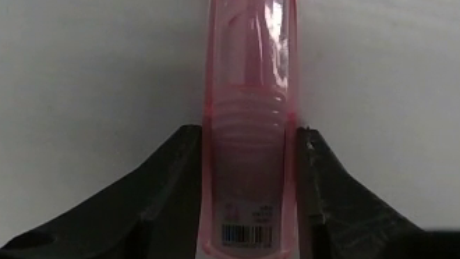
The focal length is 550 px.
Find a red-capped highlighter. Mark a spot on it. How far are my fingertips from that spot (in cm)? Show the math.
Where the fingertips would meet: at (249, 140), depth: about 14.9 cm
Red-capped highlighter: at (247, 213), depth: about 13.8 cm
Forward = object depth - fingertip depth = 13.8 - 14.9 = -1.1 cm
Right of the fingertips: about 0.0 cm
Down from the fingertips: about 1.7 cm
Straight-line distance = sqrt(forward^2 + right^2 + down^2) = sqrt((-1.1)^2 + 0.0^2 + 1.7^2) = 2.0 cm
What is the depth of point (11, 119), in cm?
15.1
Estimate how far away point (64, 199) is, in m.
0.157
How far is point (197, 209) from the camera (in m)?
0.126
